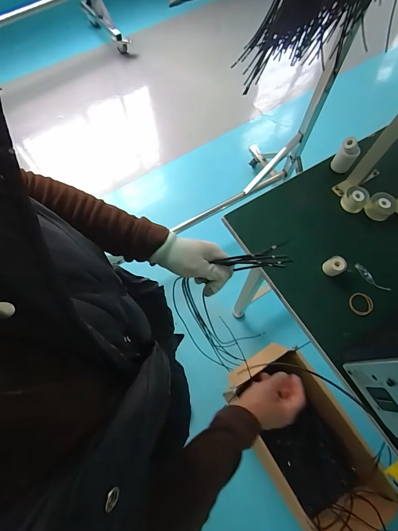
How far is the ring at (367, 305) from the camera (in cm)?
56.9
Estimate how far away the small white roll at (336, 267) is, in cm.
57.9
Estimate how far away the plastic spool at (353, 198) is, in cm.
64.2
